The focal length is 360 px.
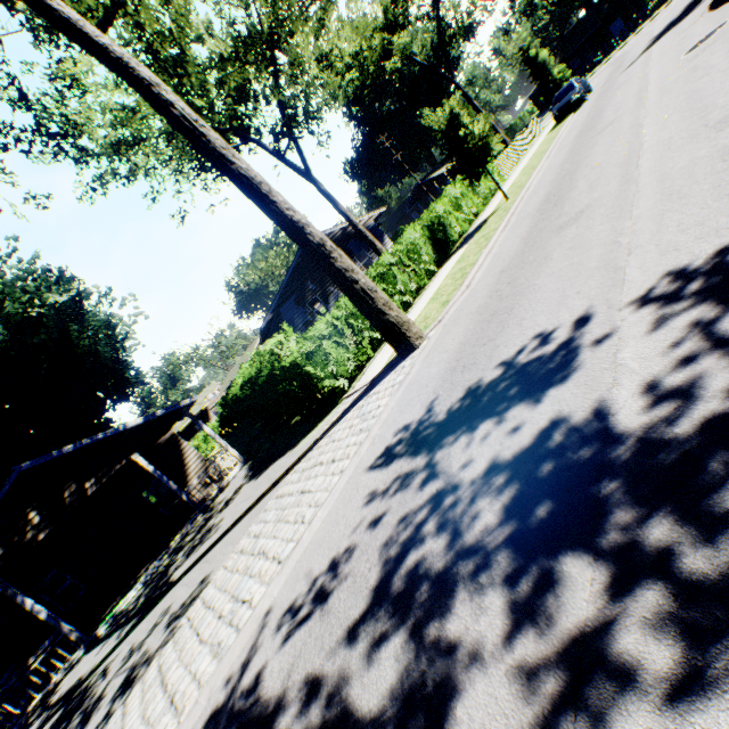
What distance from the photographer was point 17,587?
48.8 ft

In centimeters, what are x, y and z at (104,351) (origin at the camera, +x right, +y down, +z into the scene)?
(-1611, -81, 2256)

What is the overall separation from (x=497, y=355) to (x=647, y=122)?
873cm

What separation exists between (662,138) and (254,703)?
11723 millimetres

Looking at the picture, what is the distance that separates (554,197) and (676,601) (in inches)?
451

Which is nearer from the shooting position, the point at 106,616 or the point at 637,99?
the point at 637,99

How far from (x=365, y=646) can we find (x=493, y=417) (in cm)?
277

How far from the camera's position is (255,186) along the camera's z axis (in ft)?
27.9

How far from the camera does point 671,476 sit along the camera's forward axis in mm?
2455

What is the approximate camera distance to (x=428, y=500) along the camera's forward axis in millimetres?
4250

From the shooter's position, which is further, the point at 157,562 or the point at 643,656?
the point at 157,562

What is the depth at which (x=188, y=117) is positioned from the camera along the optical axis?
812 centimetres

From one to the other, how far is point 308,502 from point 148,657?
4.57 m

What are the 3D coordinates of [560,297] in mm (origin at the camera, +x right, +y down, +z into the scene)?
(3020, -1024, 5602)

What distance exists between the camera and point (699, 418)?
2.60 metres

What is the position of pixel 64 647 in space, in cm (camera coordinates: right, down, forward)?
(-1236, 1166, 1502)

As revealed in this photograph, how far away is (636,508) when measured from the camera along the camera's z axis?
2.47m

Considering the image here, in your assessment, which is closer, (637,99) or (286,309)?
(637,99)

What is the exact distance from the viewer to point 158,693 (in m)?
5.59

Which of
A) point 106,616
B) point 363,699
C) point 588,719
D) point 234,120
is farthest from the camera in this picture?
point 234,120

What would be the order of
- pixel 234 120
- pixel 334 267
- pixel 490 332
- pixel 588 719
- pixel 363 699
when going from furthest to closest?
1. pixel 234 120
2. pixel 334 267
3. pixel 490 332
4. pixel 363 699
5. pixel 588 719

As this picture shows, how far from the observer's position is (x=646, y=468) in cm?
262

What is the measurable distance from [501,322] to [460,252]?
9.69 meters
